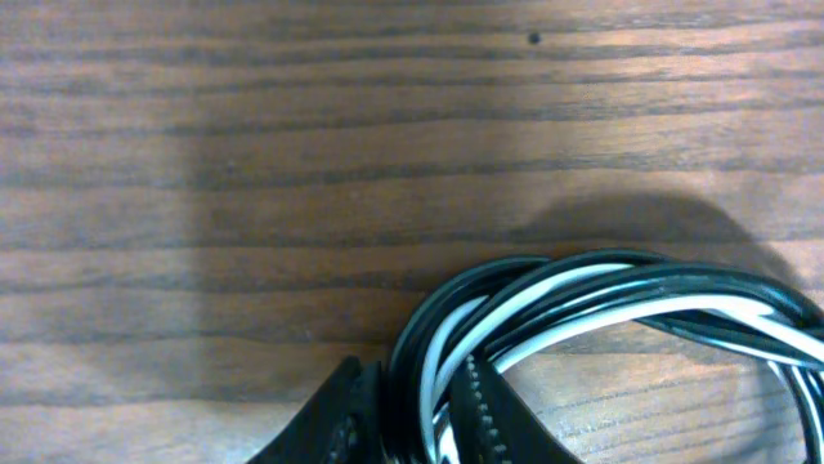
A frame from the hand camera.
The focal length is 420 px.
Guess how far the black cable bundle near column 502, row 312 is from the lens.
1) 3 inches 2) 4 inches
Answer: 2) 4 inches
